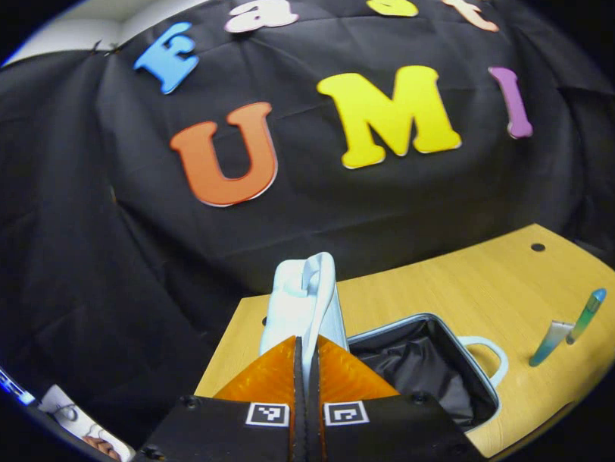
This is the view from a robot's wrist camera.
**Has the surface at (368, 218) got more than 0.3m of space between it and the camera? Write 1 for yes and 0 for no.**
1

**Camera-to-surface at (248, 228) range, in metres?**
0.634m

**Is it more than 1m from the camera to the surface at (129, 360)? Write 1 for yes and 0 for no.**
0

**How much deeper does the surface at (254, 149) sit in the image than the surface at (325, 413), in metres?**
0.508m

